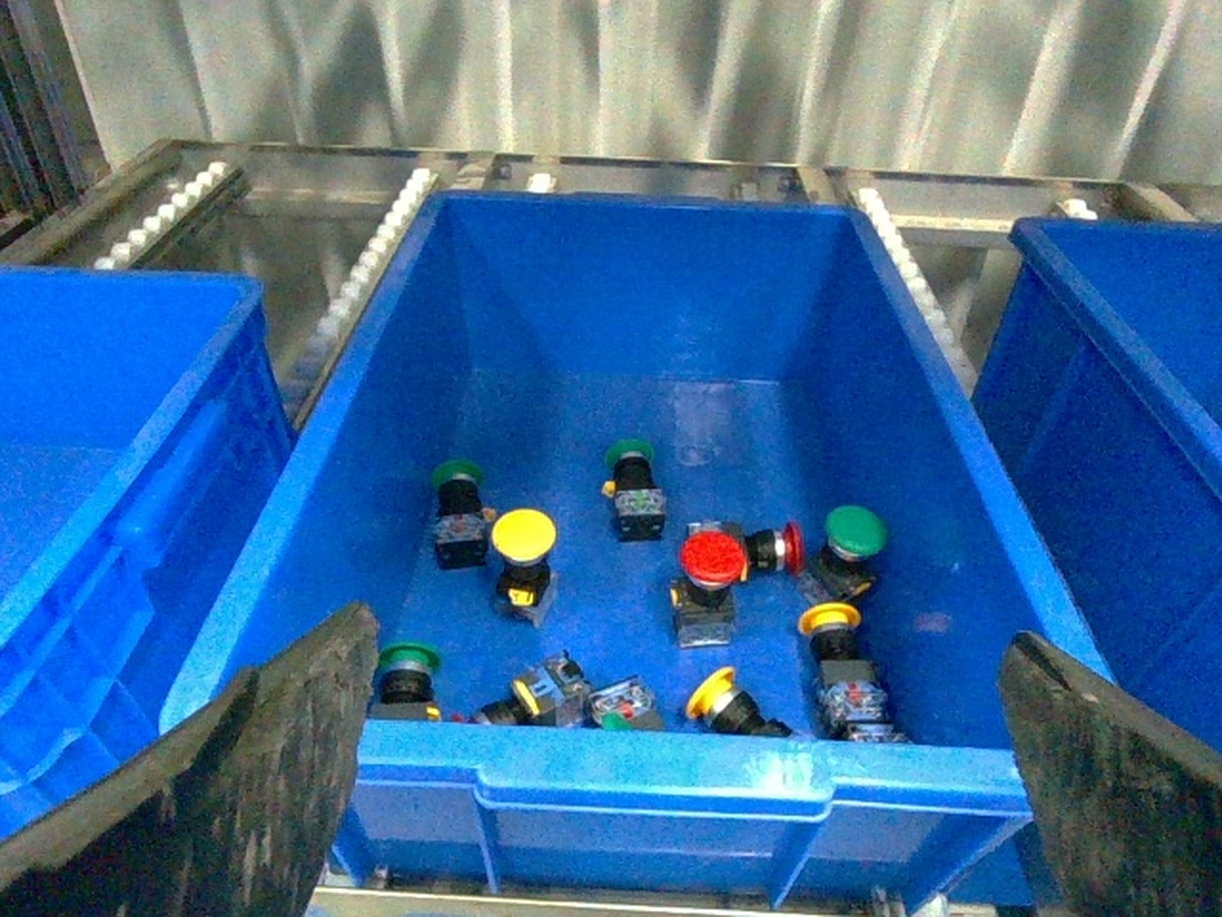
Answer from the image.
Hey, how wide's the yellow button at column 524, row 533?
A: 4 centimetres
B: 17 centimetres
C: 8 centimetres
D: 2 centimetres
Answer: A
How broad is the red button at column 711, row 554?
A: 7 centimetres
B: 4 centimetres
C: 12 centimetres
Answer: B
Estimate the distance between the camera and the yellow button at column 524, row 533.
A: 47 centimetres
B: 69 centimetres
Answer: A
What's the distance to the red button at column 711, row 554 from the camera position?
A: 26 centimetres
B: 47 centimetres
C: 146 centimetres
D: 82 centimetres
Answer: B
